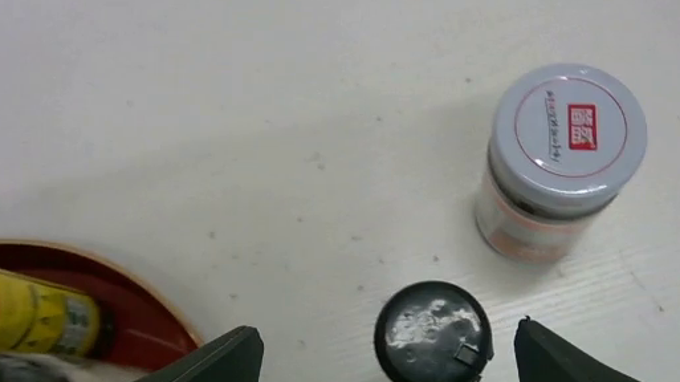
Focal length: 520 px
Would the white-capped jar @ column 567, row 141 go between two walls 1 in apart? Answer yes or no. No.
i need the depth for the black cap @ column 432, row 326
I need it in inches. Close to 7.2 in.
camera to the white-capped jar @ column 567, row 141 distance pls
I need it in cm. Its depth is about 20.8 cm.
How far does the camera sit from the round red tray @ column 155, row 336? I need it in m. About 0.288 m.
